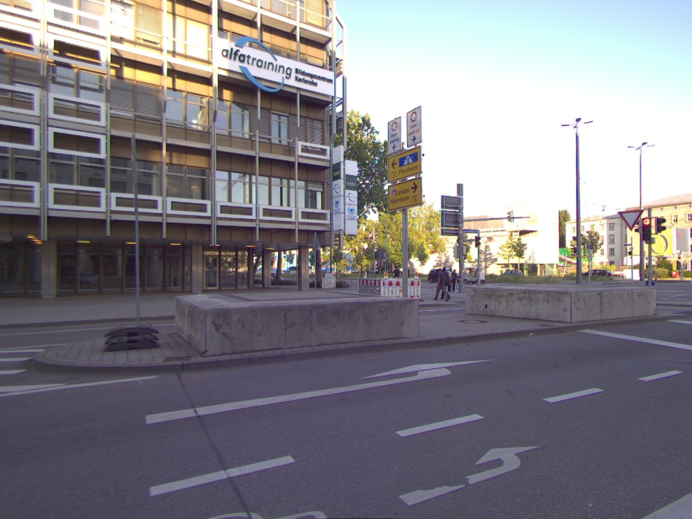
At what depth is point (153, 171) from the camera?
23.8 metres

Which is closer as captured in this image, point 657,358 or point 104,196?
point 657,358

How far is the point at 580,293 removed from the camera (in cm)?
1043

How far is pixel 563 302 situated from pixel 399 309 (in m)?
4.95

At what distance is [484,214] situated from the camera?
1270 inches

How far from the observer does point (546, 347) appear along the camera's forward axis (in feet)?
24.4

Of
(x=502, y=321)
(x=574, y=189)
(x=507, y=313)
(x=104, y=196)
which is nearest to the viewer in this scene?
(x=502, y=321)

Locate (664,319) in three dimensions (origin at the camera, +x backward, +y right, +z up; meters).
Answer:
(-10.91, 8.46, -1.54)

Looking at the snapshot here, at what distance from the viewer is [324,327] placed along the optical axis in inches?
283

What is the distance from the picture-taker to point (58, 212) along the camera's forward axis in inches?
800

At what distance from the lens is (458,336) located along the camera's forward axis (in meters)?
8.15

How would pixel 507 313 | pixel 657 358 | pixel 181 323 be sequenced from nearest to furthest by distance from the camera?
pixel 657 358
pixel 181 323
pixel 507 313

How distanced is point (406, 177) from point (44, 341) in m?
8.71

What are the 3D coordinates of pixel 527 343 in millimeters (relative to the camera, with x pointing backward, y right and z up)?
(-7740, 3375, -1492)

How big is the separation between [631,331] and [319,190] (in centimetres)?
2242

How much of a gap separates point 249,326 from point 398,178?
6.31 meters

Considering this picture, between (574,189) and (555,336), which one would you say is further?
(574,189)

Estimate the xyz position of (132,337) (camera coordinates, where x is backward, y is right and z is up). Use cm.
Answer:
(-725, -355, -126)

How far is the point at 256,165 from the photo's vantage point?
26439 mm

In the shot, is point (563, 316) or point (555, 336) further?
point (563, 316)

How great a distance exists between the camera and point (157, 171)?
77.7 feet

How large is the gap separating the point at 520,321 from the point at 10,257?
105 ft

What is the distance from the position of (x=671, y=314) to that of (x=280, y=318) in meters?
11.5
